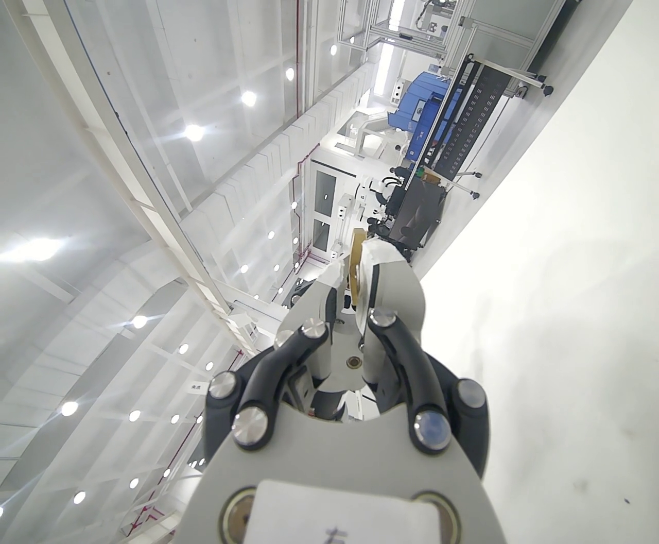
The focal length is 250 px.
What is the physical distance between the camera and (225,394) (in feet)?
0.27

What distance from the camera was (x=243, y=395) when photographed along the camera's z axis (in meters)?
0.08

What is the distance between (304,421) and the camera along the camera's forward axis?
7.4cm

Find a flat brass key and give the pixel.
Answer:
(354,259)

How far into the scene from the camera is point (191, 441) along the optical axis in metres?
5.52

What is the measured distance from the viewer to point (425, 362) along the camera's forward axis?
0.282 ft

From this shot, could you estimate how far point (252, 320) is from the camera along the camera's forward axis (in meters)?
4.52

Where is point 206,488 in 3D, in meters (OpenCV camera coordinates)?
(-0.031, 0.058, 0.057)

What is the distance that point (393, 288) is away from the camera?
118mm

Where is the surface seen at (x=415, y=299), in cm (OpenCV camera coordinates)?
(3.9, 1.9, 11.3)

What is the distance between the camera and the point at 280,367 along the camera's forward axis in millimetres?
87
